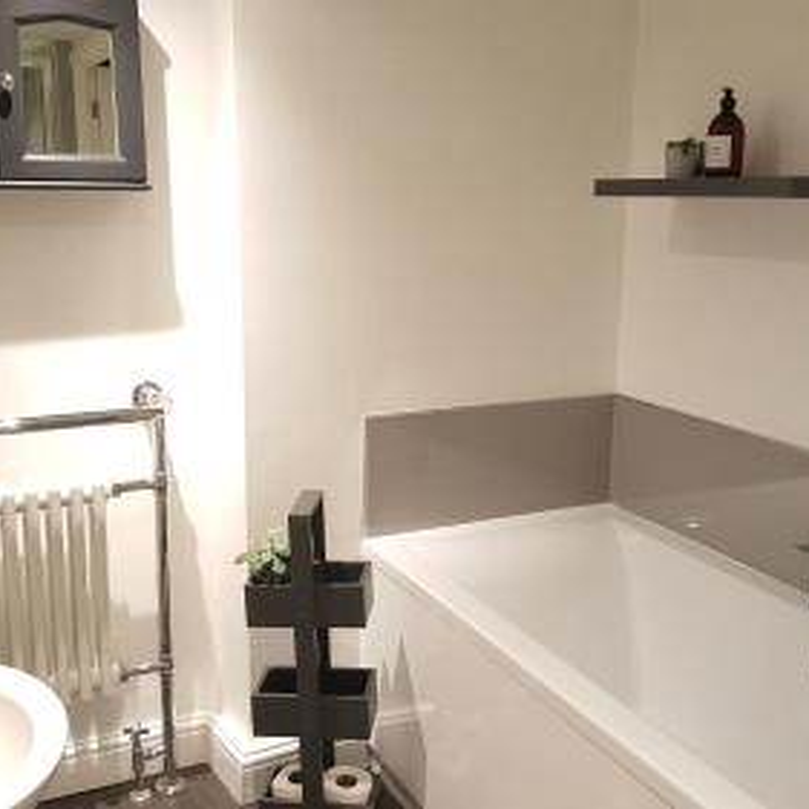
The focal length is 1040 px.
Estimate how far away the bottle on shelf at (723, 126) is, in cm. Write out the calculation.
Edges: (728, 86), (722, 176)
Actual span ≈ 19.0 cm
Apparent span = sqrt((728 - 722)^2 + (176 - 86)^2) = 90 px
Depth = focal length * actual span / apparent span = 1040 * 19.0 / 90 = 219.6 cm
